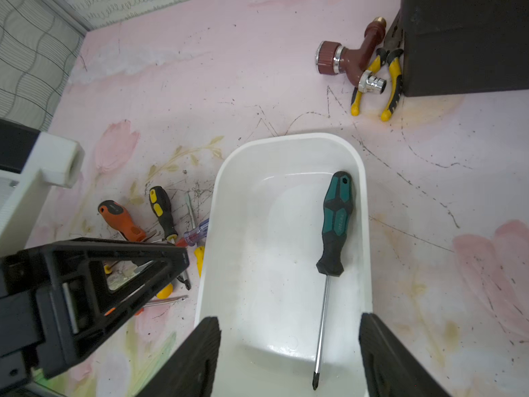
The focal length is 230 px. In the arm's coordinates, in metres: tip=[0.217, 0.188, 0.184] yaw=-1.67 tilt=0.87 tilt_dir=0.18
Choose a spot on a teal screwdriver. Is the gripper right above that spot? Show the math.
Teal screwdriver: pixel (338, 200)
Spot straight below the gripper: (335, 305)
Gap right in the picture ≈ 0.013 m
Gap up in the picture ≈ 0.099 m
Picture right, in the arm's axes = (cos(yaw), sin(yaw)) = (cos(-1.67), sin(-1.67)) = (-0.099, -0.995)
Picture up, in the arm's axes = (-sin(yaw), cos(yaw)) = (0.995, -0.099)
Move = gap right * picture right + gap up * picture up = 0.013 * (-0.099, -0.995) + 0.099 * (0.995, -0.099) = (0.097, -0.023) m
New position = tip + move = (0.217, 0.188) + (0.097, -0.023) = (0.314, 0.165) m
Distance to move = sqrt(0.097^2 + (-0.023)^2) = 0.100 m
Lined up (within 0.02 m)? 0.100 >= 0.02, so no
